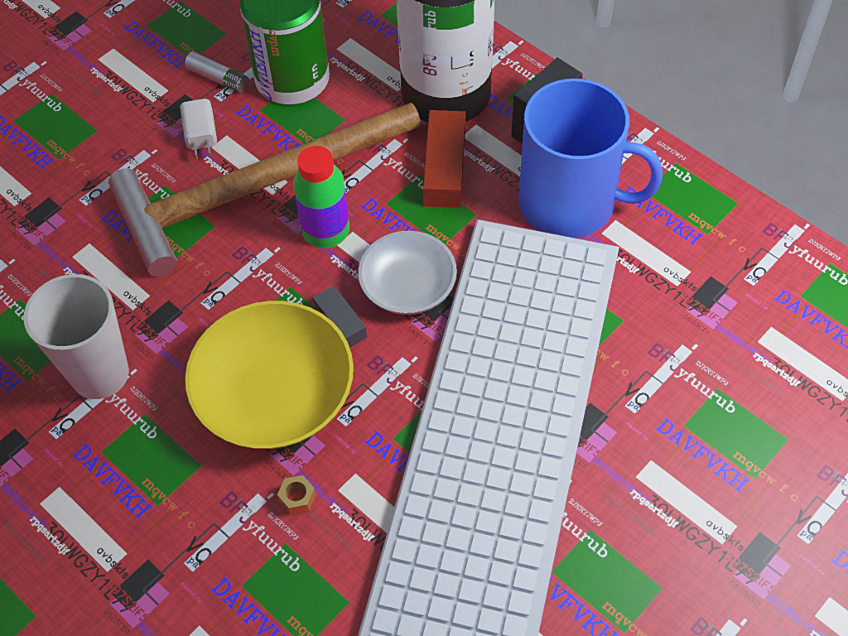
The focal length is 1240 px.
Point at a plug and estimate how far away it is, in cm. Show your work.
Location: (198, 125)
Opposite edges: (194, 100), (202, 147)
Span in the image = sqrt((202 - 194)**2 + (147 - 100)**2) = 48 px
Actual span ~ 4.8 cm
Distance = focal length * actual span / span in the image = 1240 * 4.8 / 48 = 124.0 cm
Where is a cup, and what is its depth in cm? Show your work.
Location: (74, 322)
Opposite edges: (44, 284), (126, 380)
Span in the image = sqrt((126 - 44)**2 + (380 - 284)**2) = 126 px
Actual span ~ 10.9 cm
Distance = focal length * actual span / span in the image = 1240 * 10.9 / 126 = 107.3 cm
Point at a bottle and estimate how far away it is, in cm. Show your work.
Location: (320, 198)
Opposite edges: (296, 200), (344, 193)
Span in the image = sqrt((344 - 296)**2 + (200 - 193)**2) = 49 px
Actual span ~ 4.2 cm
Distance = focal length * actual span / span in the image = 1240 * 4.2 / 49 = 106.3 cm
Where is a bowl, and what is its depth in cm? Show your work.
Location: (407, 272)
Opposite edges: (358, 272), (455, 272)
Span in the image = 455 - 358 = 97 px
Actual span ~ 8.5 cm
Distance = focal length * actual span / span in the image = 1240 * 8.5 / 97 = 108.7 cm
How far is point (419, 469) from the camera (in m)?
0.989
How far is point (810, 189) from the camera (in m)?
2.160
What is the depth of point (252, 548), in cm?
97.5
